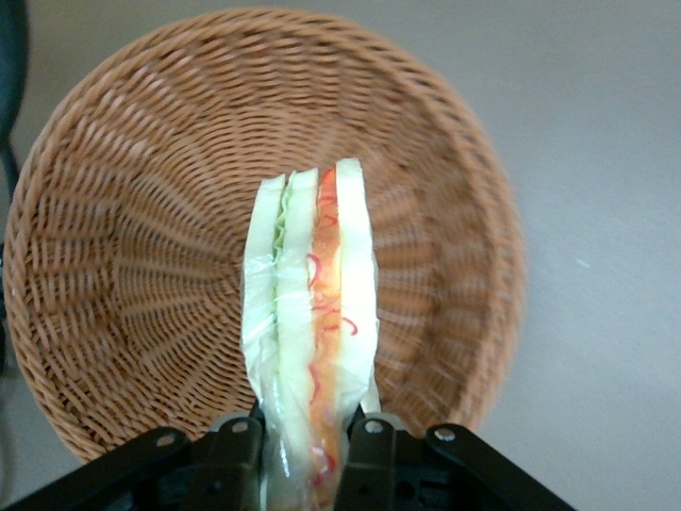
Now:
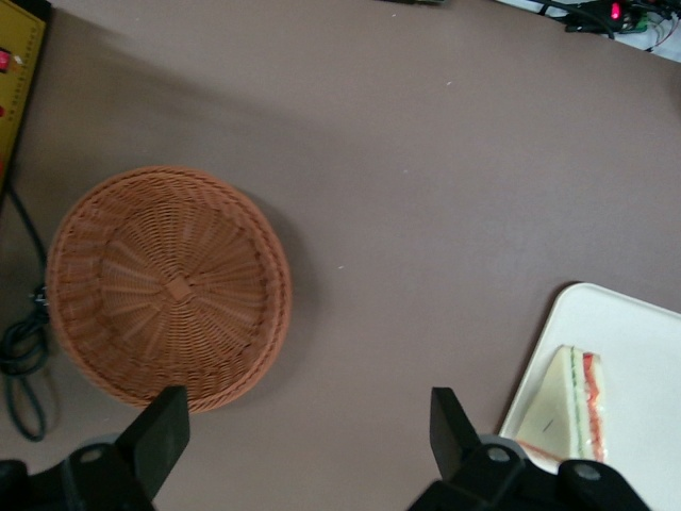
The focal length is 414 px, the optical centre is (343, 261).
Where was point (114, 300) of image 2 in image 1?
[134, 285]
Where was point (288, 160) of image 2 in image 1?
[502, 44]
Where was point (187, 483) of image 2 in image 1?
out of view
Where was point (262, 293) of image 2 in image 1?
[428, 297]
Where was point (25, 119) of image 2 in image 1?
out of view
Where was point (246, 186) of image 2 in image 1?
hidden
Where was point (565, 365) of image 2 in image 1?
out of view
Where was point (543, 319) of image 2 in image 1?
out of view
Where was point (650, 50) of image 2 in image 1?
out of view
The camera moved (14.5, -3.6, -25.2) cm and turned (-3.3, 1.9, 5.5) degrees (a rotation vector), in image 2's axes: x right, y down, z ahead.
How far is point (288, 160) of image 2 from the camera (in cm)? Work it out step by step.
Same point in image 1: (502, 44)
Lens distortion: small
Corrected for the turn = (502, 44) rotated by (3.3, -1.9, -5.5) degrees = (468, 1)
Shift in x = 468 − 288 = 180 px
Pixels from centre = 468 − 343 = 125 px
Depth = (focal length × move right − pixels from centre × move ahead) / shift = (414 × 14.5 − 125 × (-25.2)) / 180 = (6003 − (-3150)) / 180 = 9153 / 180 = 50.9 cm
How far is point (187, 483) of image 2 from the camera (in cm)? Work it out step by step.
Same point in image 1: out of view, so can't triangulate
Depth ≈ 56.3 cm
